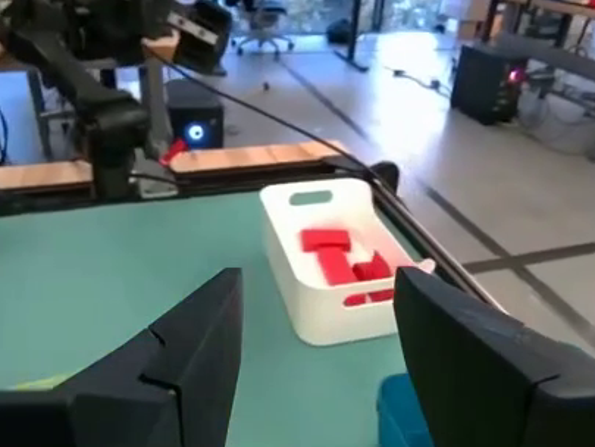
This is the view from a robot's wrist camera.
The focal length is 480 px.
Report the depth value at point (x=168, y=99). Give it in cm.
237.9 centimeters

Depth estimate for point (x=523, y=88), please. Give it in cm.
342.7 centimeters

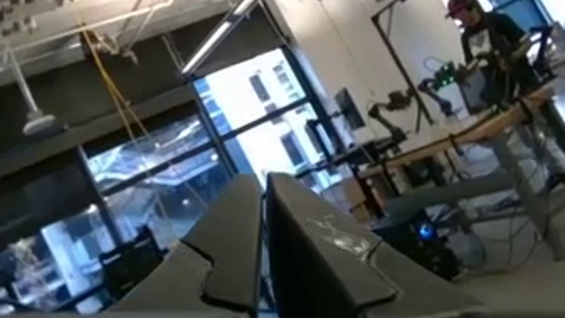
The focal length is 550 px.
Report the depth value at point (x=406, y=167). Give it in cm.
384.0 centimeters

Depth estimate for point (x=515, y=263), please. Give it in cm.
347.4 centimeters

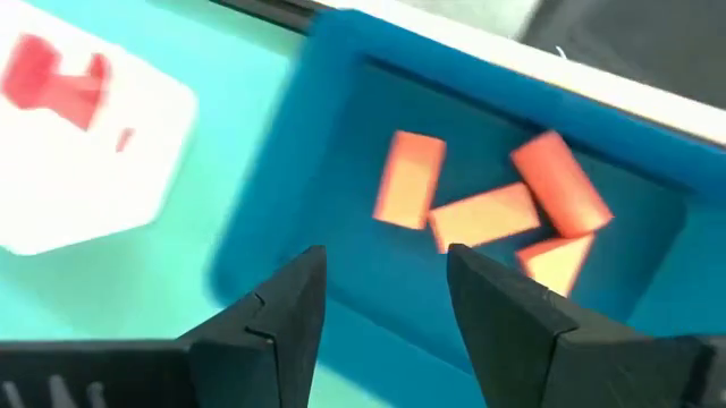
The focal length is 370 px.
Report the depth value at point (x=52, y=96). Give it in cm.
31.1 centimeters

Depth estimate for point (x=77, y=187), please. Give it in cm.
31.3 centimeters

